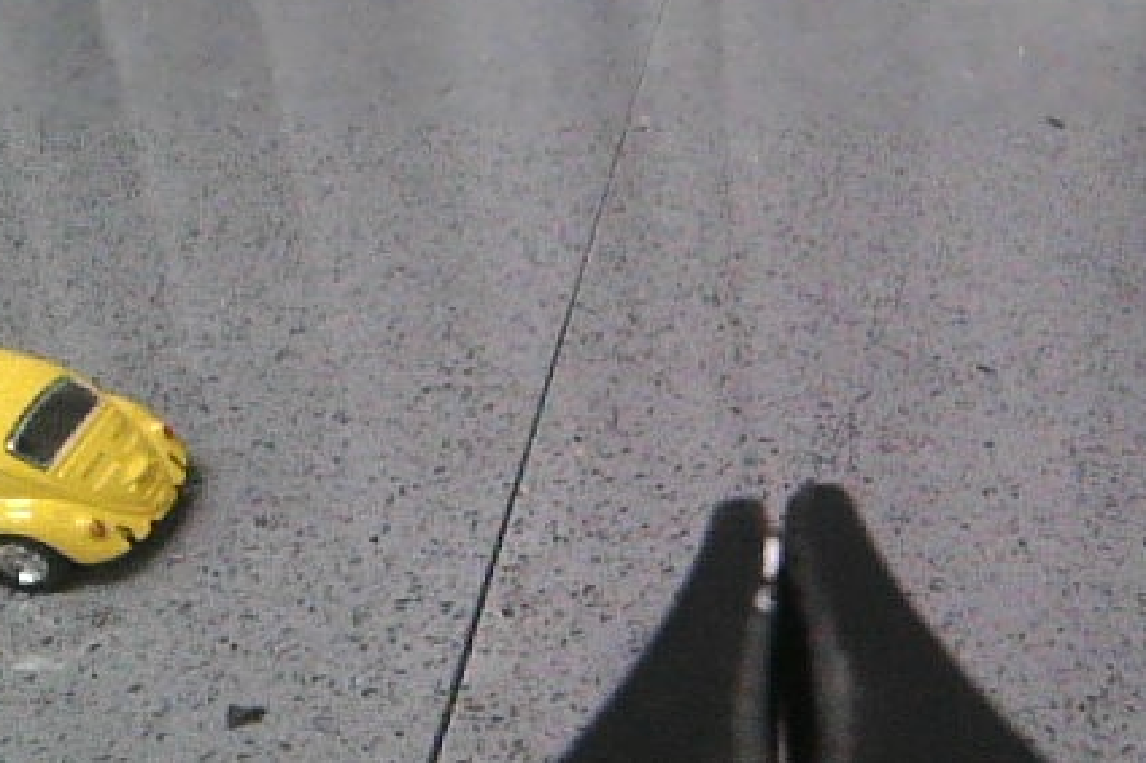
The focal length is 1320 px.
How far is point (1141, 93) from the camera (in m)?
0.550
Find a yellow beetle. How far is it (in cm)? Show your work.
Location: (39, 465)
Edge pixels: (56, 362), (56, 572)
Size in the image = 572 - 362 = 210 px
Physical size ≈ 4.8 cm
Depth = focal length × physical size / size in the image = 1320 × 4.8 / 210 = 30.2 cm
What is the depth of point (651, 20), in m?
0.604
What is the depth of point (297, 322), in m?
0.389
